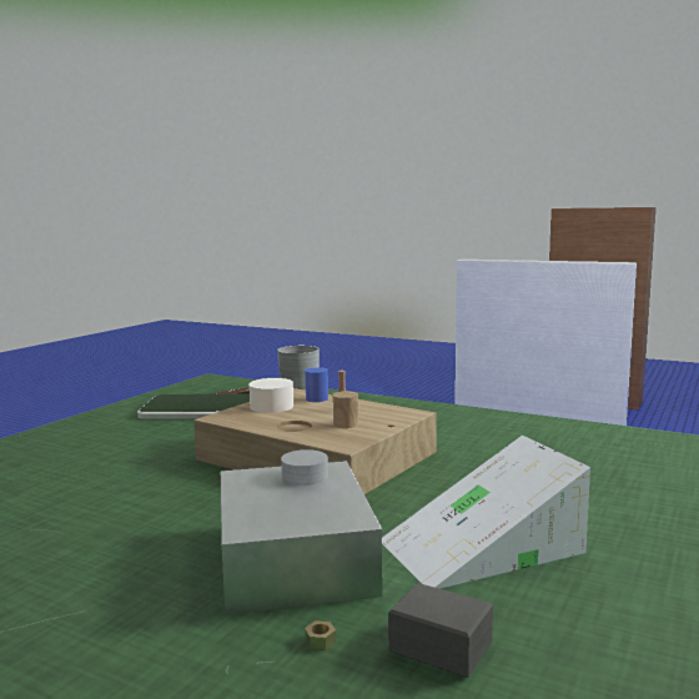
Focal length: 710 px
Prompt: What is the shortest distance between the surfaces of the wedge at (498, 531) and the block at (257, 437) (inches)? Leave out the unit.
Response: 2.4

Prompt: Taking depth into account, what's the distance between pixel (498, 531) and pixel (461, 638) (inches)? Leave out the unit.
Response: 3.9

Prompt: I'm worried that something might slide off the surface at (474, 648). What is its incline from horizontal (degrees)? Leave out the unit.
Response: 90

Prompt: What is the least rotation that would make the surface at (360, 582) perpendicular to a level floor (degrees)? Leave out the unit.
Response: 0

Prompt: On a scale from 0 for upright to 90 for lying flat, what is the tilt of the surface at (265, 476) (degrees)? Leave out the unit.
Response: 90

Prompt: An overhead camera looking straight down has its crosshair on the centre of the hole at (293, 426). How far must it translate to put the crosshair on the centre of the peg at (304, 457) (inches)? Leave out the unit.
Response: 4.8

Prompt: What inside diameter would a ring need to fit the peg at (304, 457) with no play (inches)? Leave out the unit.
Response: 1.1

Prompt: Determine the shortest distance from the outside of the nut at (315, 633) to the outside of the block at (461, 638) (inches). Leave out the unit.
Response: 1.0

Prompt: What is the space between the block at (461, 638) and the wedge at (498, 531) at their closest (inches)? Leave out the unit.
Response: 1.2

